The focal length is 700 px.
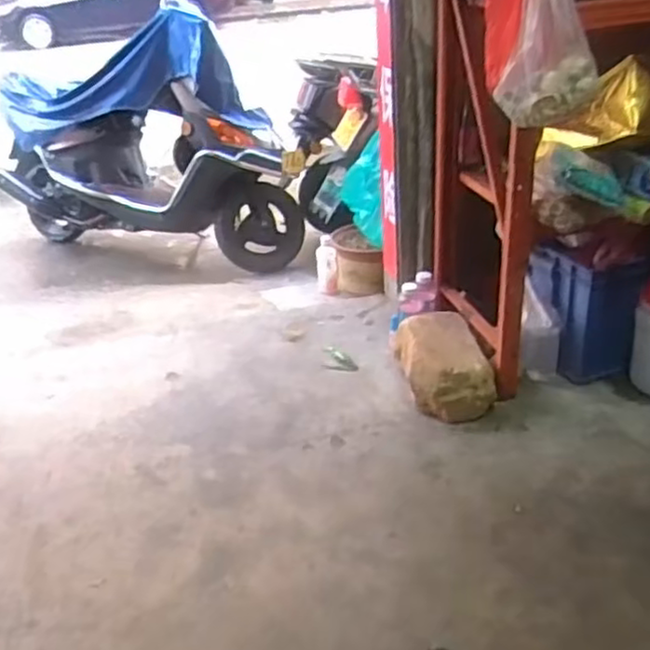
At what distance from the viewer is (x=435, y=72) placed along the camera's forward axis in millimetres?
1827

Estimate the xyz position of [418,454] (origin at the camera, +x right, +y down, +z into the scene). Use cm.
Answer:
(21.8, 30.3, 165.2)

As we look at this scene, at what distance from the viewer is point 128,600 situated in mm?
1323

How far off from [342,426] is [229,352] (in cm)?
55.4

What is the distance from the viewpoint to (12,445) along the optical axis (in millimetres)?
1792

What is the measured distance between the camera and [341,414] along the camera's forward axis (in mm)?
1800

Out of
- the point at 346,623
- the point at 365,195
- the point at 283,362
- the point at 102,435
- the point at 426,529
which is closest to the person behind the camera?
the point at 346,623

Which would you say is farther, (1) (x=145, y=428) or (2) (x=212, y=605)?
(1) (x=145, y=428)

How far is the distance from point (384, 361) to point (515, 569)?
2.580 ft

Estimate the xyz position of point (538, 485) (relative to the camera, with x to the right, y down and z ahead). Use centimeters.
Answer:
(46.5, 35.0, 154.9)

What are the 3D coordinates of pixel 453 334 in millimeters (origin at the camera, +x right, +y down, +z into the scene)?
(348, 26, 1921)

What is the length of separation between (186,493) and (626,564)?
0.92 metres

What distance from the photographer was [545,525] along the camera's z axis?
1487 millimetres

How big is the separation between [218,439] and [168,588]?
18.29 inches

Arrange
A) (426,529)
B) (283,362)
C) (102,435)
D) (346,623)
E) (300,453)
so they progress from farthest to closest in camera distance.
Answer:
(283,362) > (102,435) > (300,453) > (426,529) > (346,623)

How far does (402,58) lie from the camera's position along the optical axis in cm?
187.1

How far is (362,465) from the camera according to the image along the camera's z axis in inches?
61.90

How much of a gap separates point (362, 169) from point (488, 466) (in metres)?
1.24

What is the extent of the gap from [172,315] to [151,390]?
0.55 m

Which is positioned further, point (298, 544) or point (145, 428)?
point (145, 428)

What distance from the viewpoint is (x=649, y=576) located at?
134.1 cm

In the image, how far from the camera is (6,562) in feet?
4.70
